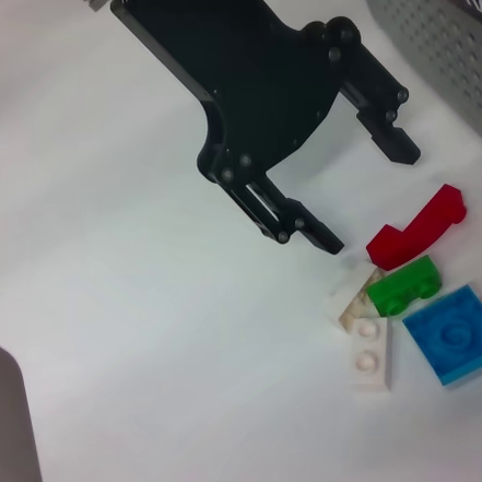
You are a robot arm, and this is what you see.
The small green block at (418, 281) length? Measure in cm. 3.1 centimeters
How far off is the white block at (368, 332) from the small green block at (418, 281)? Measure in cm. 3.2 centimeters
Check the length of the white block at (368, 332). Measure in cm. 3.2 centimeters
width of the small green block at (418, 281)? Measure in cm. 1.5 centimeters
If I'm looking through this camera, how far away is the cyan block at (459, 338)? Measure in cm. 27.5 centimeters
